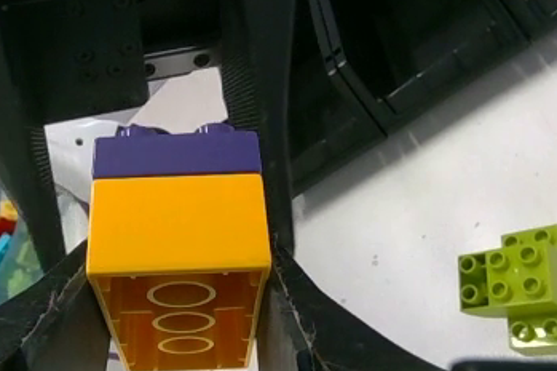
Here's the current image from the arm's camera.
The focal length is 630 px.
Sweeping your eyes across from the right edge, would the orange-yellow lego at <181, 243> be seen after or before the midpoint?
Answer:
After
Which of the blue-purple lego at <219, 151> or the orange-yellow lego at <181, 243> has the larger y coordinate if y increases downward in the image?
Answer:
The orange-yellow lego
